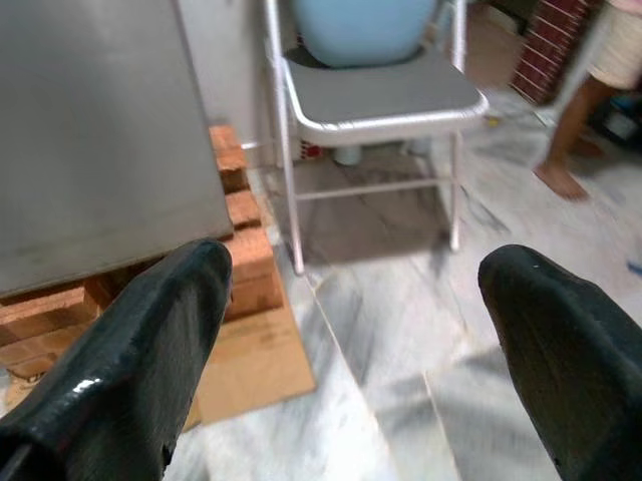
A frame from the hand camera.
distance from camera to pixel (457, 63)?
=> Roughly 90 centimeters from the viewpoint.
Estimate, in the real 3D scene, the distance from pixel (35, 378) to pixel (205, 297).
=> Straight line: 98 centimeters.
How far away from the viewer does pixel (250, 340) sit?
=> Maybe 89 centimeters.
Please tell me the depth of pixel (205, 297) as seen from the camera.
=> About 9 centimeters from the camera.
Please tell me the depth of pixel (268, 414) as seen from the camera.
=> It's about 80 centimeters away.
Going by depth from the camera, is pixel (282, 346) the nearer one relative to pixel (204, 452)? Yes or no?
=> no
